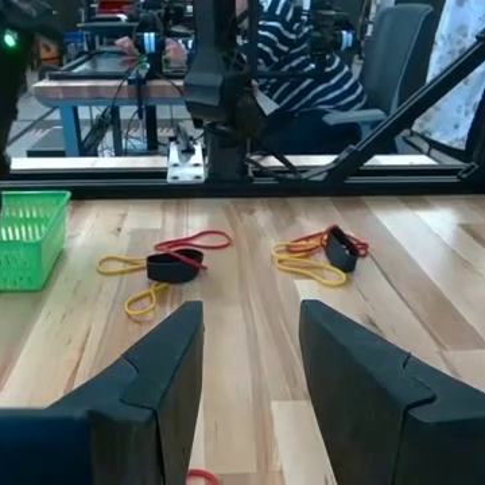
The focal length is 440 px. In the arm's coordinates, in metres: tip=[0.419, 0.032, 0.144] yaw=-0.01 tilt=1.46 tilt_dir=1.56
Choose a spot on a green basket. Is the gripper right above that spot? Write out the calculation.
Green basket: at (3, 257)
Going straight down, the gripper lands: below the image
Gap right in the image ≈ -0.193 m
Gap up in the image ≈ 0.235 m
Image right, in the arm's axes = (cos(yaw), sin(yaw)) = (cos(-0.01), sin(-0.01)) = (1.000, -0.010)
Image up, in the arm's axes = (-sin(yaw), cos(yaw)) = (0.010, 1.000)
Move = gap right · image right + gap up · image up = -0.193 · (1.000, -0.010) + 0.235 · (0.010, 1.000) = (-0.191, 0.237) m
Target = tip + move = (0.419, 0.032) + (-0.191, 0.237) = (0.228, 0.269) m
Length of the move = √((-0.191)² + 0.237²) = 0.304 m
Lined up (within 0.02 m)? 0.304 ≥ 0.02, so no
